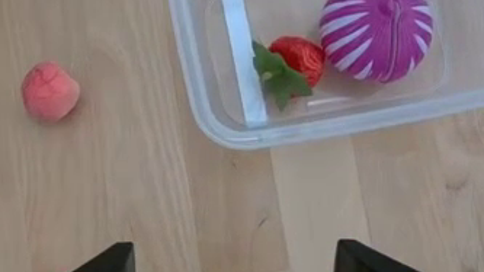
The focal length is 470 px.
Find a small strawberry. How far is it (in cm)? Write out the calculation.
Location: (292, 61)
Edges: (260, 76), (322, 67)
Span in the image = √((322 − 260)² + (76 − 67)²) = 63 px
Actual span ≈ 3.3 cm
Distance from the camera = focal length × actual span ÷ span in the image = 470 × 3.3 ÷ 63 = 24.6 cm
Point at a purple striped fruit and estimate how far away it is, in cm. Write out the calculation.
Location: (378, 26)
Edges: (321, 19), (432, 37)
Span in the image = √((432 − 321)² + (37 − 19)²) = 112 px
Actual span ≈ 5.5 cm
Distance from the camera = focal length × actual span ÷ span in the image = 470 × 5.5 ÷ 112 = 23.1 cm
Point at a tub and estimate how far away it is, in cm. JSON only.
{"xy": [201, 112], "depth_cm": 21.5}
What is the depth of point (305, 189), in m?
0.26
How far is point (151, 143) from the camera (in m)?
0.27
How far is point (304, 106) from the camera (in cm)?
26.7
